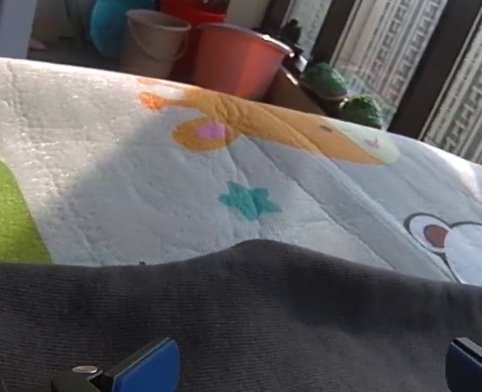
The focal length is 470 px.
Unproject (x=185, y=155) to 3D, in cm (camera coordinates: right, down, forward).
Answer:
(-4.2, -3.0, 34.9)

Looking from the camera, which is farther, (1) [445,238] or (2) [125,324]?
(1) [445,238]

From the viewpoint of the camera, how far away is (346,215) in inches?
13.59

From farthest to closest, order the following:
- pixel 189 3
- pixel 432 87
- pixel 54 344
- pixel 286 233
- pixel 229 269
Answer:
1. pixel 189 3
2. pixel 432 87
3. pixel 286 233
4. pixel 229 269
5. pixel 54 344

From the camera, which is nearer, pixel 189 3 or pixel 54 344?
pixel 54 344

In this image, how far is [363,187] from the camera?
391mm

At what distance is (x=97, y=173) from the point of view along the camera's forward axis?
298 mm

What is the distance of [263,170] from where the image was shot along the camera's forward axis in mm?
365

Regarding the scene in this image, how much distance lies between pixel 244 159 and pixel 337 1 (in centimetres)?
160.2

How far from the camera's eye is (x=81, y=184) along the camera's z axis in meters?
0.281

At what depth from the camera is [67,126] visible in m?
0.332

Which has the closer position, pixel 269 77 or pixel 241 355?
pixel 241 355

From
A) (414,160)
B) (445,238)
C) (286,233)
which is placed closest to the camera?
(286,233)

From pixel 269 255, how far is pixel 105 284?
8.0 cm

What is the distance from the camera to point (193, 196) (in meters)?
0.309

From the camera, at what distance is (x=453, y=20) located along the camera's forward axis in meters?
1.105

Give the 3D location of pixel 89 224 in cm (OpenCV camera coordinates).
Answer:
(-8.6, 1.5, 25.3)

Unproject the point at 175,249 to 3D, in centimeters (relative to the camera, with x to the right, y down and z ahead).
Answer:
(-3.7, 2.9, 25.9)

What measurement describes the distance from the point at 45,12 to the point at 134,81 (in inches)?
76.40

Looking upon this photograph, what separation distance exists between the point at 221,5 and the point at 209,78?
0.646 metres

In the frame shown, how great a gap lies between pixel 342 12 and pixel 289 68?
0.337 m

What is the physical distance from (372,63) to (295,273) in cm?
150.9

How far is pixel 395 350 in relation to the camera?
0.673ft
